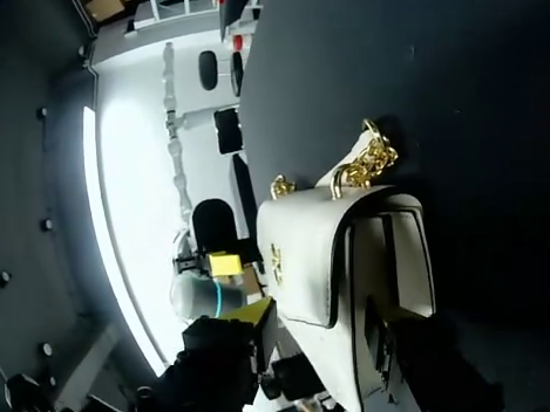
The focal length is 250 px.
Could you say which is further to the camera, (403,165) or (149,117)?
(149,117)

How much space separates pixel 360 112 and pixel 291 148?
0.152 metres

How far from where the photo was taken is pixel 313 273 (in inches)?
4.30

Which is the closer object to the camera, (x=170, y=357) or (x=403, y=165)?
(x=403, y=165)

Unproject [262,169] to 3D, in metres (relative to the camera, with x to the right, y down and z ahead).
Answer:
(-0.028, -0.076, 0.511)

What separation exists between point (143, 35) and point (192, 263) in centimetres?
371.8

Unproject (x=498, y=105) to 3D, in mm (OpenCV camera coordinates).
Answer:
(71, -34, 51)

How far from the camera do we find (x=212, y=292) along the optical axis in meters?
0.484

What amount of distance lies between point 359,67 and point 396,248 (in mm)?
104

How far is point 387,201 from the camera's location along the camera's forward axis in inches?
3.87

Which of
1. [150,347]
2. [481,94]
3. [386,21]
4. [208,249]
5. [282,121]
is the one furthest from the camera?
[150,347]

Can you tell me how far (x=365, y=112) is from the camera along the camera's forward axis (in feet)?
0.427

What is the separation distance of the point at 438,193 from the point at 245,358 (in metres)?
0.102

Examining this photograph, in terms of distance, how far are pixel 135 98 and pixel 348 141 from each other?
3.448m

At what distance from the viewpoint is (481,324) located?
0.236ft

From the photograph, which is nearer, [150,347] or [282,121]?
[282,121]

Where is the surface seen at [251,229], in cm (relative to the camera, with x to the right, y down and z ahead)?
(-13.0, 13.1, 136.1)

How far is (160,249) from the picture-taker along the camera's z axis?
2839 millimetres

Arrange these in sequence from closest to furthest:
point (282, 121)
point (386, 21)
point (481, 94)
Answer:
point (481, 94) → point (386, 21) → point (282, 121)

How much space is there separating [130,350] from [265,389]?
1.894 metres

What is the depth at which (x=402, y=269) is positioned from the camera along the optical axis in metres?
0.097

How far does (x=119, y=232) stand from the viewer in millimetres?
2719

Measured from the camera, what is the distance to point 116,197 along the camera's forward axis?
270.6cm
